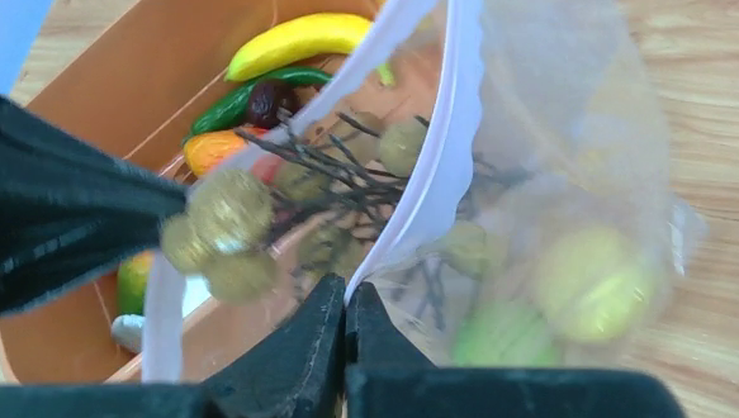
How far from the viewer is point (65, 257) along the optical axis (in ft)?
0.603

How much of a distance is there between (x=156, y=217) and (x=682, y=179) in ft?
1.252

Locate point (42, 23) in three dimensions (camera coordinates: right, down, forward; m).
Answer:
(-0.502, -0.285, 0.836)

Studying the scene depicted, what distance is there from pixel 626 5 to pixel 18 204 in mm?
483

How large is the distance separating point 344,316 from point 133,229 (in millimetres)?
105

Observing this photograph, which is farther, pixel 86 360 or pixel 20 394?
pixel 86 360

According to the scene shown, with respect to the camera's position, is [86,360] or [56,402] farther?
[86,360]

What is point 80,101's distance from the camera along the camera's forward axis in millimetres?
479

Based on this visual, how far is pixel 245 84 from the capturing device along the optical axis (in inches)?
21.13

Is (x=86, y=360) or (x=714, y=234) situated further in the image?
(x=86, y=360)

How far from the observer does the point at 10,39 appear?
799 mm

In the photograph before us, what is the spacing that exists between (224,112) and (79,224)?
14.75 inches

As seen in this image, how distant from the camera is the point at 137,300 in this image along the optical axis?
1.471 feet

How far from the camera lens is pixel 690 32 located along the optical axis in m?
0.442

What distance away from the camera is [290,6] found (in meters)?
0.515

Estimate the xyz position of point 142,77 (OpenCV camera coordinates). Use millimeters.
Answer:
(-206, -119, 496)

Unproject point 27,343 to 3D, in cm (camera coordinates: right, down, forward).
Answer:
(-25.0, 9.9, 39.2)

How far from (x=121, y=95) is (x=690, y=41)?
490mm

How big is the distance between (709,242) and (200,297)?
0.360 meters

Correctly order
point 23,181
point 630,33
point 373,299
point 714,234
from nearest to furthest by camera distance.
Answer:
point 373,299
point 23,181
point 714,234
point 630,33

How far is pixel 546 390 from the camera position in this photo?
0.033m

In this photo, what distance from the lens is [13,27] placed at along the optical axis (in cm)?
80.0

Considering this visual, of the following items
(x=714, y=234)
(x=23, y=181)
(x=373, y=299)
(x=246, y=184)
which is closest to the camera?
(x=373, y=299)
